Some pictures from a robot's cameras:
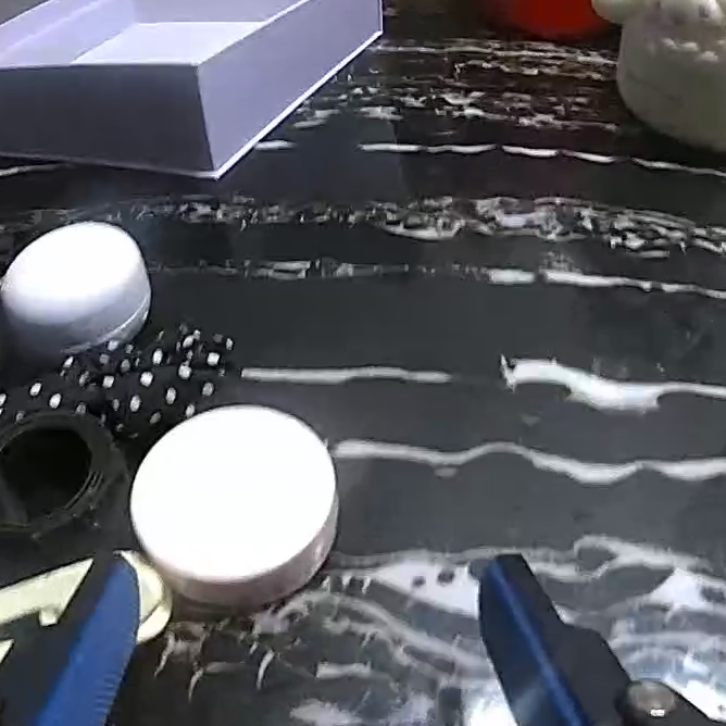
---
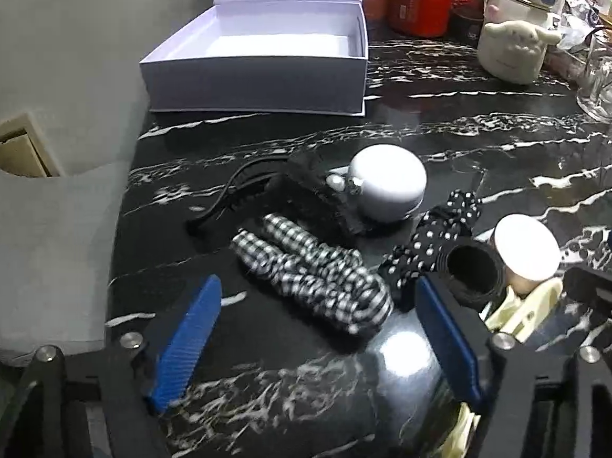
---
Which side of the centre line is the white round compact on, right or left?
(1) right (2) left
1
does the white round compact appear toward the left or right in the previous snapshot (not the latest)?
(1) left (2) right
1
